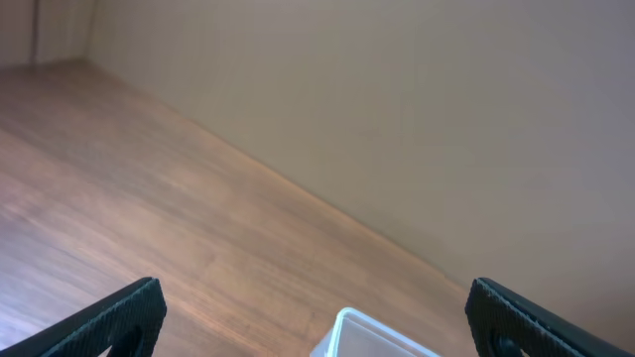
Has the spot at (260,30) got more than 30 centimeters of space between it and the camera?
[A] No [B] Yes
[B] Yes
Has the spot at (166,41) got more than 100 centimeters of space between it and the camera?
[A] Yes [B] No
[B] No
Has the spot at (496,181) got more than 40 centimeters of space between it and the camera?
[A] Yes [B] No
[A] Yes
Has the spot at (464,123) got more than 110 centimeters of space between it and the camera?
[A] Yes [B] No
[B] No
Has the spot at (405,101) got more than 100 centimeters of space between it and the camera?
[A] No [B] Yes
[A] No
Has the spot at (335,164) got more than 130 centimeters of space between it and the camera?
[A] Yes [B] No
[B] No
